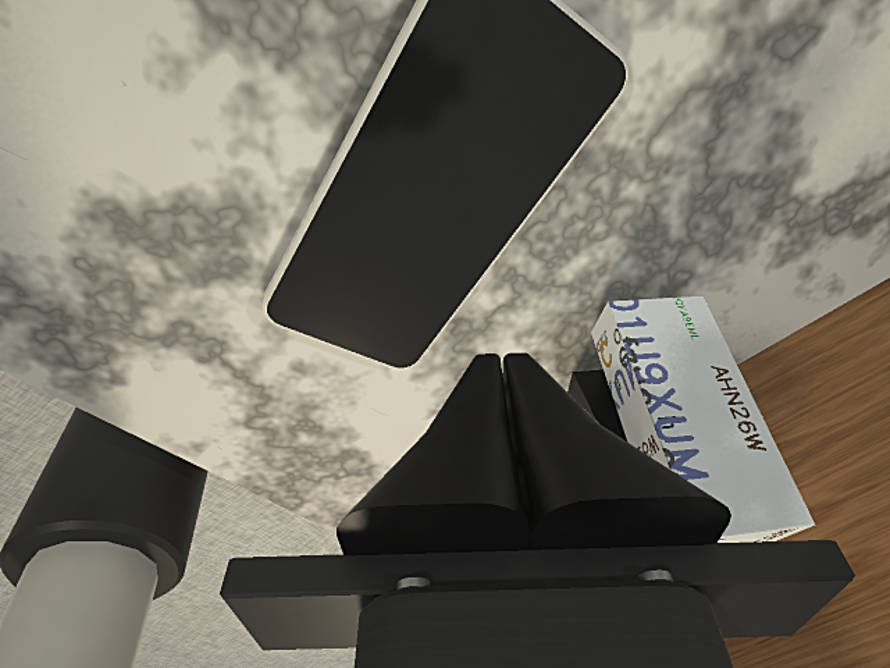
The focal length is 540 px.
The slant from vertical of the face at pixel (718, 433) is 18 deg.
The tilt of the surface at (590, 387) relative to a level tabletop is 90 deg.
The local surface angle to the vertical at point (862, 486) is 0 deg.
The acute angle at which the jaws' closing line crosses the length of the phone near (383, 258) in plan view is 55 deg.
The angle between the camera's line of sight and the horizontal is 51 deg.
